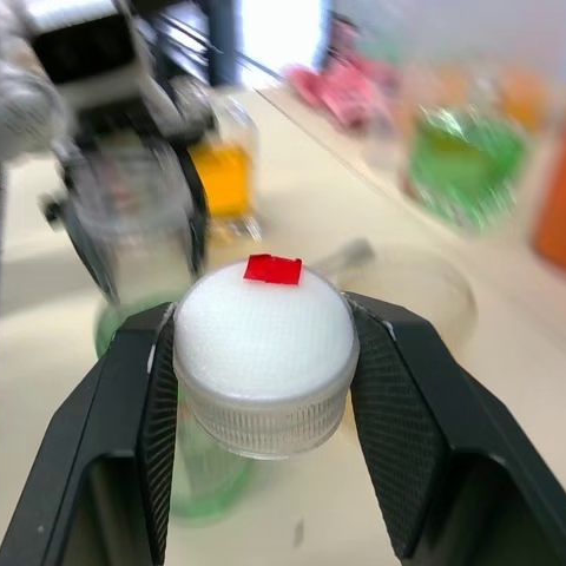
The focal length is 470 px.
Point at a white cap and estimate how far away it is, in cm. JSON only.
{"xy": [264, 355], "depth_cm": 8.4}
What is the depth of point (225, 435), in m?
0.089
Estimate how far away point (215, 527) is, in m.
0.231
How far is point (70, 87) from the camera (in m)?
0.209
